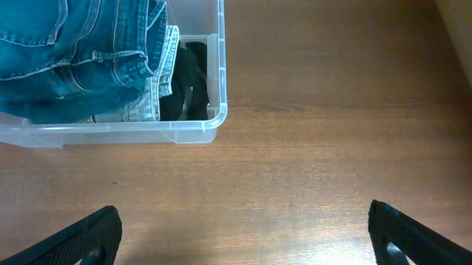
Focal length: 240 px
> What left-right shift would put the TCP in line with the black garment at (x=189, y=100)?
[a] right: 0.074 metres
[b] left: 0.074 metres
[b] left: 0.074 metres
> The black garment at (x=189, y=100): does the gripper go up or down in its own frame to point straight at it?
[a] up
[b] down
[b] down
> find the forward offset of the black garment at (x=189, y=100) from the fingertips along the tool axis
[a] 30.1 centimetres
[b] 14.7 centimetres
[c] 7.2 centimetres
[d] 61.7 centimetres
[a] 30.1 centimetres
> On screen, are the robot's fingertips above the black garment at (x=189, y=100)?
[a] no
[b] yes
[a] no
